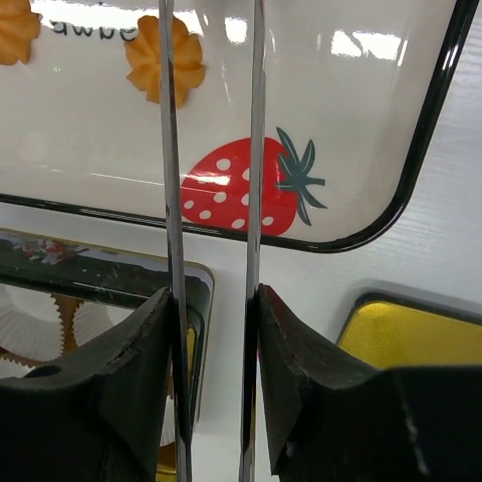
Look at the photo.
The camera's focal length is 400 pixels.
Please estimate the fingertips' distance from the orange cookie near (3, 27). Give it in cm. About 19 cm.
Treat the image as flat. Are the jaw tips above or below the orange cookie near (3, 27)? Below.
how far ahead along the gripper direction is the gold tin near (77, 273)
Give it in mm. About 59 mm.
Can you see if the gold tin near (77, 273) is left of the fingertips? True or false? True.
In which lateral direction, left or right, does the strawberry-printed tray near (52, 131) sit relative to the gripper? Left.
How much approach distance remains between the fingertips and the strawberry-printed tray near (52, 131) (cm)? About 12 cm.
